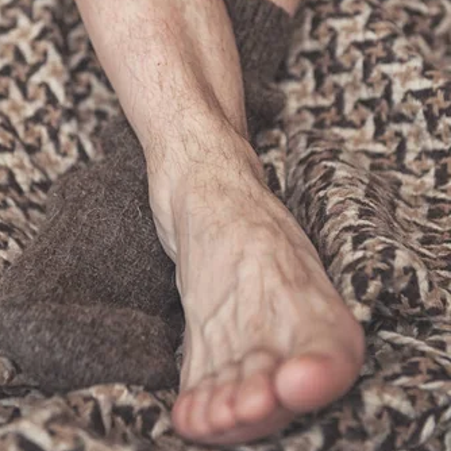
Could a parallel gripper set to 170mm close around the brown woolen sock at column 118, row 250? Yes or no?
Yes
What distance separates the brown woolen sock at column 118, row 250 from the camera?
105.0cm
